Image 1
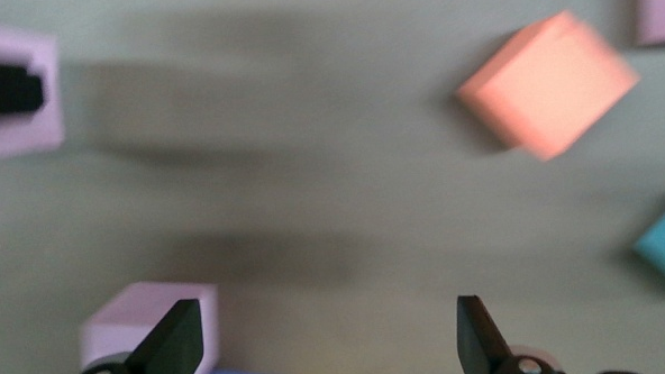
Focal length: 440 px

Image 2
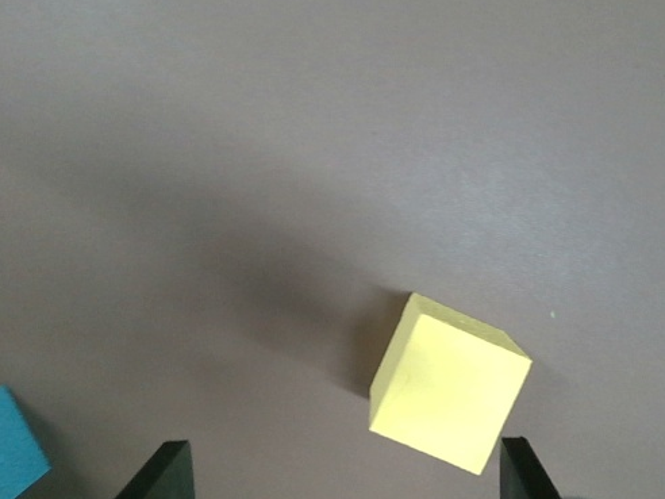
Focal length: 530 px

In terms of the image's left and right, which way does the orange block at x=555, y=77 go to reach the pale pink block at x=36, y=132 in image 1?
left

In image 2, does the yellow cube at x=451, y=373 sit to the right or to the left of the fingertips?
right

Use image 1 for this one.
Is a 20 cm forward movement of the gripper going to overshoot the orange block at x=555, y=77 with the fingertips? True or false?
True

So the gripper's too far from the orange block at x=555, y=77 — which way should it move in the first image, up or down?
up

